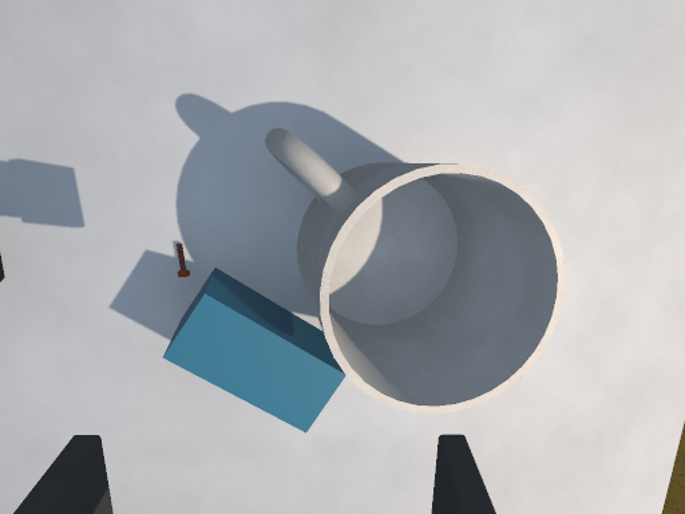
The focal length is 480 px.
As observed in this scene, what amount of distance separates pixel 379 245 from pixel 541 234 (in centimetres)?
9.3

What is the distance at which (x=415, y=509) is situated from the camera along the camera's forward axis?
11.40 inches

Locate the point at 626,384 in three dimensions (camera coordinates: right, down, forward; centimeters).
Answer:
(17.9, 8.0, 29.9)

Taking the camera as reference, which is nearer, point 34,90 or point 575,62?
point 34,90

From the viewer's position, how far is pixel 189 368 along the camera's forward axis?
19.7 centimetres

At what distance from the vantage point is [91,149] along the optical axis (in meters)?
0.220

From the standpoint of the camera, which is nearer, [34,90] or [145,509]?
[34,90]

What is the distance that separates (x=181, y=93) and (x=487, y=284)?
168 millimetres

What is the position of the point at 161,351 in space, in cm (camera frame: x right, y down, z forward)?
(-9.3, 4.8, 24.4)

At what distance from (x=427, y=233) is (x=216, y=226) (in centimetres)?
10.9

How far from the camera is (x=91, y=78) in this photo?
214mm

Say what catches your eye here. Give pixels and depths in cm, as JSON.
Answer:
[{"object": "mug", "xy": [426, 276], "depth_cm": 25.7}, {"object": "bolt", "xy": [182, 263], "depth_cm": 23.3}, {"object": "block", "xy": [256, 351], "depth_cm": 20.1}]

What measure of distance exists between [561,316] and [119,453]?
0.258 metres

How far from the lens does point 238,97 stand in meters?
0.226

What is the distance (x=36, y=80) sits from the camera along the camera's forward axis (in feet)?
0.691

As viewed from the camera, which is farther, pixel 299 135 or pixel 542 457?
pixel 542 457

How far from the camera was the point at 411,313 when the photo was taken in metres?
0.259

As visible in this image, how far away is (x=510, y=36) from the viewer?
24.3cm
